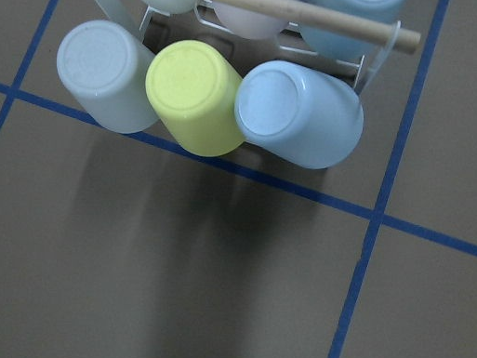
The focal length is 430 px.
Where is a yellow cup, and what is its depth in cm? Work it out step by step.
Pixel: (192, 85)
Edge pixels: (166, 125), (235, 70)
Size in the image = √((235 − 166)² + (125 − 70)²) = 88 px
Actual size ≈ 6.0 cm
Distance from the camera = focal length × actual size ÷ size in the image = 430 × 6.0 ÷ 88 = 29.3 cm
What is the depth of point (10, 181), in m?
0.449
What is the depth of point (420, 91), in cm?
42.5
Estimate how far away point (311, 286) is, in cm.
40.4
